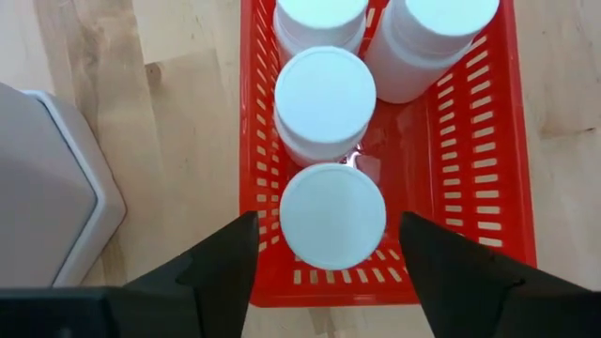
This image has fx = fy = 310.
- In the actual world, pixel (540, 104) is how far from the basket at (512, 160)?
- 8.7 cm
- Not the pixel distance, the real one: how far is pixel (90, 29) from pixel (146, 311)?
- 20.8 cm
- Find out if the basket at (512, 160) is farther than 29 cm from the camera
- No
- Compute the depth of pixel (428, 130) in camera coordinates.
- 17.5 cm
- How far into the scene is pixel (327, 279), counting from the camera?
- 12.7 cm
- Please report the distance between the lens and pixel (362, 220).
- 10.0 cm
- Distance of pixel (440, 264) from the lens?
- 7.9 cm
